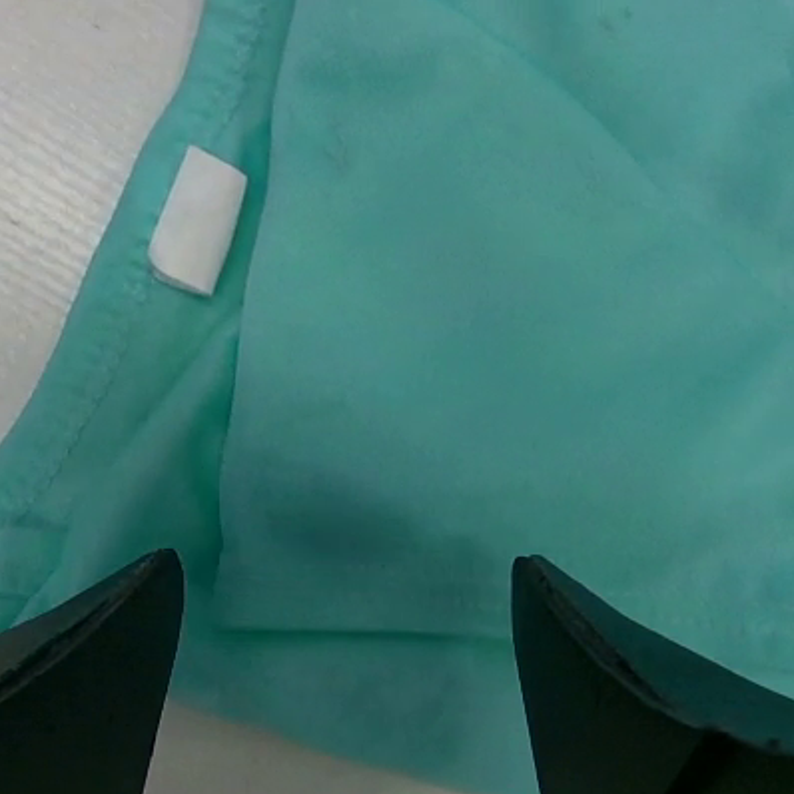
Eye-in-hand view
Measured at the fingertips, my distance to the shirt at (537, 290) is 3.3 inches.
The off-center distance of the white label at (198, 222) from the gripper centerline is 1.3 inches to the left.
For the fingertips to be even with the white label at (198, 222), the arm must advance 2.7 inches.
